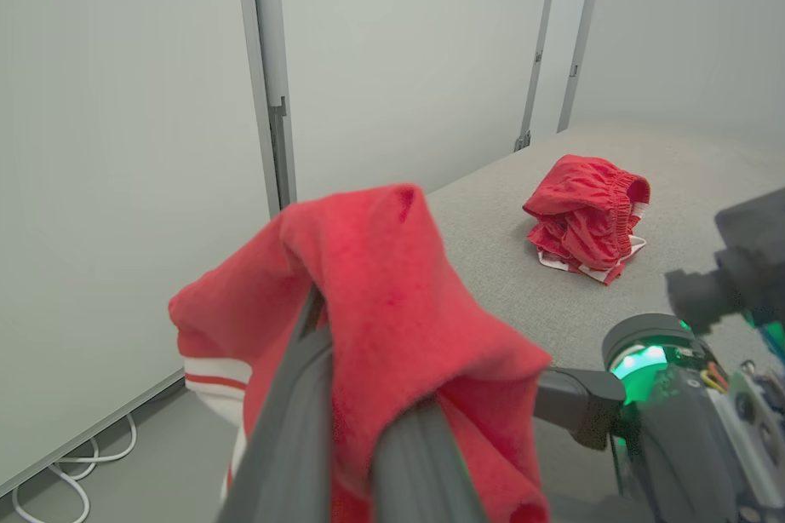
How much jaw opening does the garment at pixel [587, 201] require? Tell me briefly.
Measured across, the garment at pixel [587, 201] comes to 0.116 meters.
